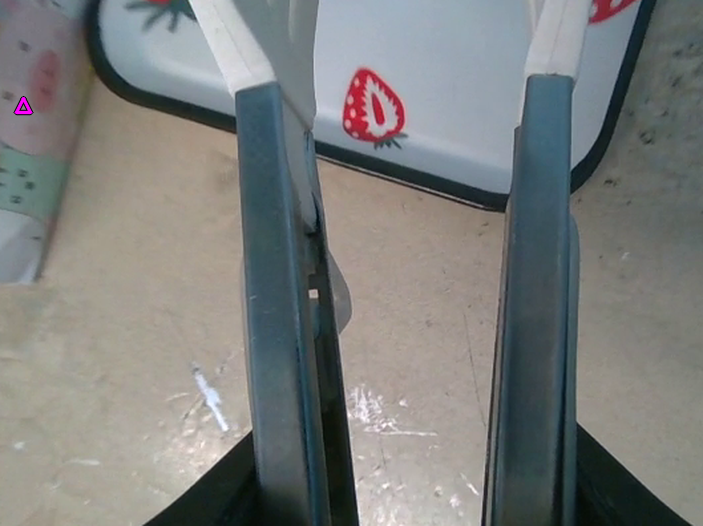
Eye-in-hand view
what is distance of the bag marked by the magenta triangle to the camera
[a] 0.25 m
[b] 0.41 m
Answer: a
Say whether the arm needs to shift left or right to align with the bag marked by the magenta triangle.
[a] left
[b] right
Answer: a
